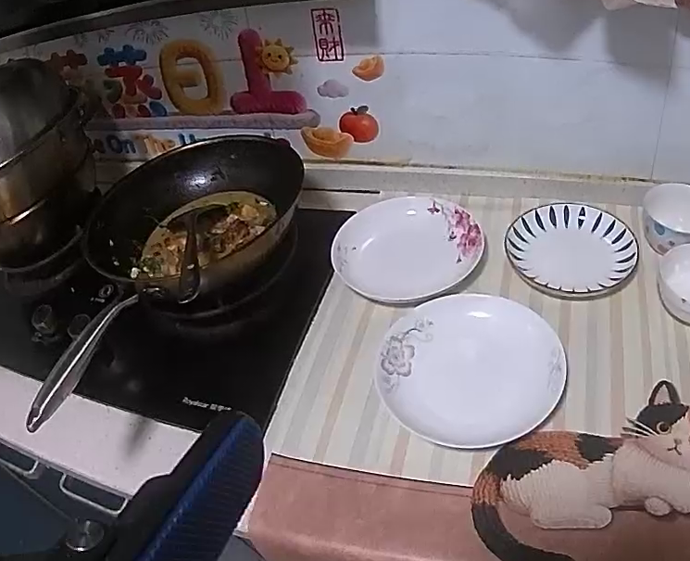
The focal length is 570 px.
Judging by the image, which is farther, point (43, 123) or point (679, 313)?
point (43, 123)

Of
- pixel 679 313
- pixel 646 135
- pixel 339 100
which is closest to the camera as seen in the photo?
pixel 679 313

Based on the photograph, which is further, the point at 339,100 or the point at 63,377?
the point at 339,100

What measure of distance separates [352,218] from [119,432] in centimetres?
46.0

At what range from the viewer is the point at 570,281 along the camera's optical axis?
745 millimetres

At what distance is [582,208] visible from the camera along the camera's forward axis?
0.80 metres

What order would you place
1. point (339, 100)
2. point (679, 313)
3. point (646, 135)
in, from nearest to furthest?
point (679, 313) → point (646, 135) → point (339, 100)

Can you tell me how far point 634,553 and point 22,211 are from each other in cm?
96.2

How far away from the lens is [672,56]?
643 millimetres

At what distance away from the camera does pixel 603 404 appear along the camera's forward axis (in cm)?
60.3

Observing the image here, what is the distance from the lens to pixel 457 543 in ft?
1.73

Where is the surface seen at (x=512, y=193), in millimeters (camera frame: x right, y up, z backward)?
(266, 140, -880)

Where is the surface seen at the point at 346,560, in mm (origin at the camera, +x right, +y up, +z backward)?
(-13, -288, -547)

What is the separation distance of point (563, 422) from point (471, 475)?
0.12 m

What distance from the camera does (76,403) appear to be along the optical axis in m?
0.75

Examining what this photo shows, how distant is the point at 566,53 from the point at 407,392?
1.640ft

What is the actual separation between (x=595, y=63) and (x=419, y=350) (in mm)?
459

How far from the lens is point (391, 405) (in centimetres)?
64.0

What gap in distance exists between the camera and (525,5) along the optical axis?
669mm

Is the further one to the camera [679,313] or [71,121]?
[71,121]

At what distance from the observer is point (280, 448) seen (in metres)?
0.65

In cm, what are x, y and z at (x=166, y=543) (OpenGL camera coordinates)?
(-3.4, -4.5, -9.0)

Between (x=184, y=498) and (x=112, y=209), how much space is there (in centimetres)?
79.8
